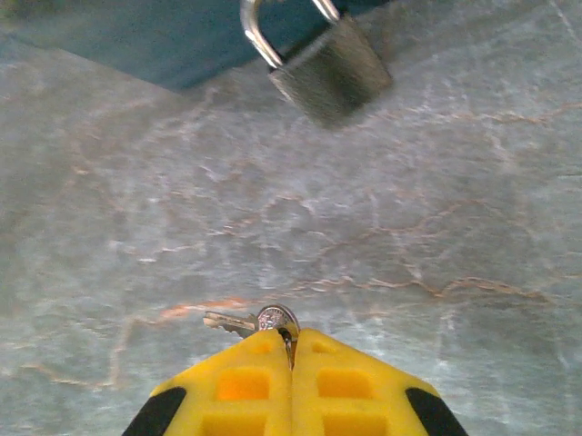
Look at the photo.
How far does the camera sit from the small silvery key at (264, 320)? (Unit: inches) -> about 4.2 in
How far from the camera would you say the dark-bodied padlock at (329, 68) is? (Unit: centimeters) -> about 11.3 cm
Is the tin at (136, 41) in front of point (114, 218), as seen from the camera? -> yep
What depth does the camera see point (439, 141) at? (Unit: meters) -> about 0.120 m
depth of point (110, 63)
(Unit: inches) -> about 5.3 in
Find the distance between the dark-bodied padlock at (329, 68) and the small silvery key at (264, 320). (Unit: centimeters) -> about 8.1 cm
